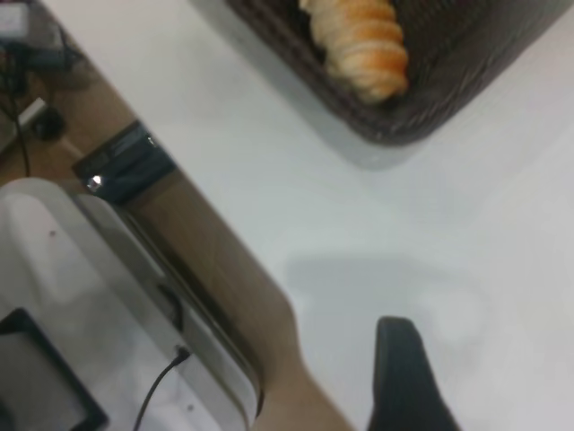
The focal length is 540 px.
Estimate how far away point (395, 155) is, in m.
0.422
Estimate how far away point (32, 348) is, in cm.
70.8
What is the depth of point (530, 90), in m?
0.421
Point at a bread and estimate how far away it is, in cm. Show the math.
Pixel: (359, 41)
Edges: (326, 56), (400, 27)
Size in pixels = √((400 - 326)² + (56 - 27)²) = 79 px
Actual size ≈ 5.6 cm
Distance from the camera = focal length × actual size / size in pixels = 540 × 5.6 / 79 = 38.3 cm
